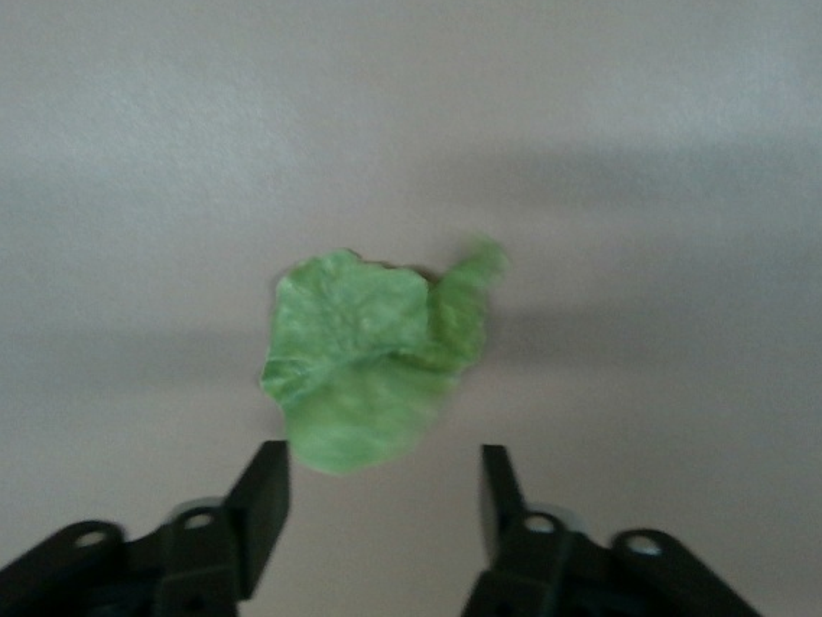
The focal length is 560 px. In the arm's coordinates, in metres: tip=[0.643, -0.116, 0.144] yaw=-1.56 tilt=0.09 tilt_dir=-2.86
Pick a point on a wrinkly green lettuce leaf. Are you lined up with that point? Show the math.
Wrinkly green lettuce leaf: at (371, 359)
Where the gripper would land: (393, 351)
Error right in the image ≈ -0.012 m
Error up in the image ≈ -0.005 m
Image right, in the arm's axes = (cos(yaw), sin(yaw)) = (cos(-1.56), sin(-1.56)) = (0.011, -1.000)
Image up, in the arm's axes = (-sin(yaw), cos(yaw)) = (1.000, 0.011)
Move = error right * image right + error up * image up = -0.012 * (0.011, -1.000) + (-0.005) * (1.000, 0.011) = (-0.005, 0.012) m
Target = tip + move = (0.643, -0.116) + (-0.005, 0.012) = (0.638, -0.104) m
Distance to move = sqrt((-0.005)^2 + 0.012^2) = 0.013 m
Lined up (within 0.02 m)? 0.013 < 0.02, so yes
